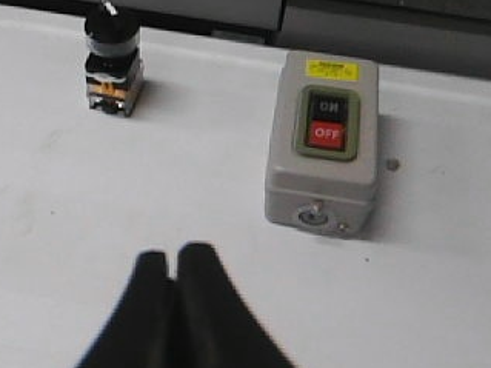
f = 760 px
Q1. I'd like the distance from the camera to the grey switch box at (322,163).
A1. Around 40.7 centimeters.

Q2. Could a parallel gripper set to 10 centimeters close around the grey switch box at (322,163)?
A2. Yes.

